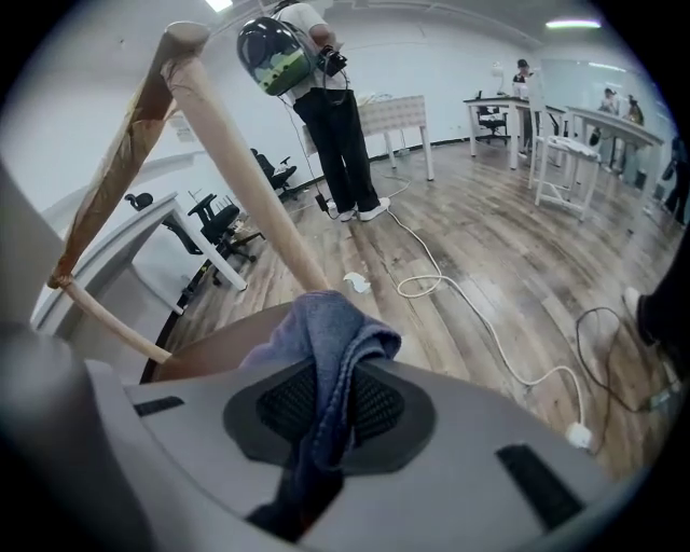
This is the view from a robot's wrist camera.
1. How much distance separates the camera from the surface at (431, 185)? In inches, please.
46.9 in, roughly.
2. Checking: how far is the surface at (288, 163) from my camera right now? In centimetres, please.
It's 250.7 cm away.
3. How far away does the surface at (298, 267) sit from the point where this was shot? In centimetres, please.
Looks like 14.8 cm.
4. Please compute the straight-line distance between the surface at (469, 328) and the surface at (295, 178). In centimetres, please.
I'd say 324.0 cm.
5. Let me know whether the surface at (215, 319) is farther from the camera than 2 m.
No
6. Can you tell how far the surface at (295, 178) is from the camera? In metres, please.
I'd say 2.705 m.
